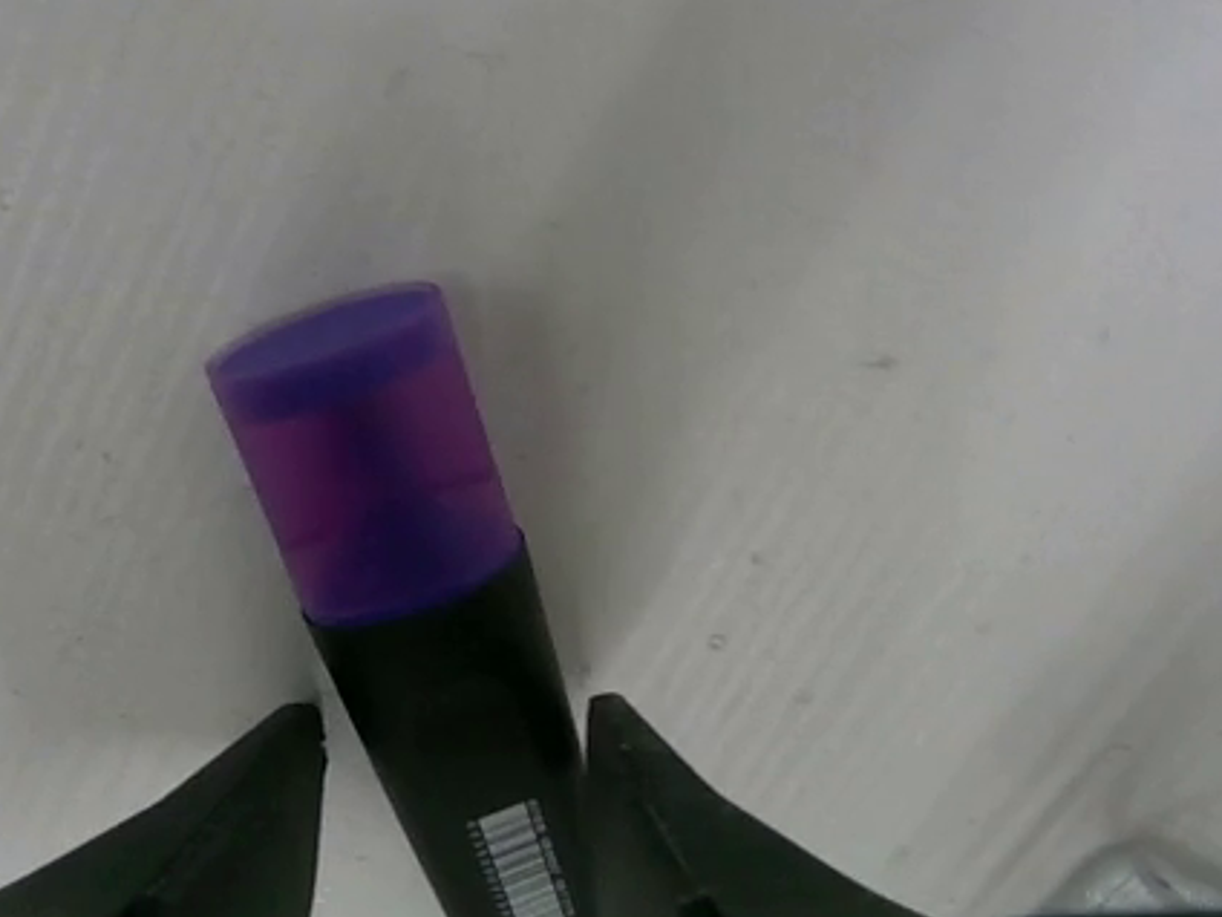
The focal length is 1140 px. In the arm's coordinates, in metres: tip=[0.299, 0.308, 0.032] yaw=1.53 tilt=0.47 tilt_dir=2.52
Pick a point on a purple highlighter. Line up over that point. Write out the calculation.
Purple highlighter: at (344, 396)
Where the gripper would land: (452, 723)
Offset right in the image ≈ -0.012 m
Offset up in the image ≈ 0.049 m
Image right, in the arm's axes = (cos(yaw), sin(yaw)) = (cos(1.53), sin(1.53)) = (0.041, 0.999)
Image up, in the arm's axes = (-sin(yaw), cos(yaw)) = (-0.999, 0.041)
Move = offset right * image right + offset up * image up = -0.012 * (0.041, 0.999) + 0.049 * (-0.999, 0.041) = (-0.049, -0.010) m
Target = tip + move = (0.299, 0.308) + (-0.049, -0.010) = (0.250, 0.298) m
Distance to move = sqrt((-0.049)^2 + (-0.010)^2) = 0.050 m
Already lined up (within 0.02 m)? 0.050 >= 0.02, so no
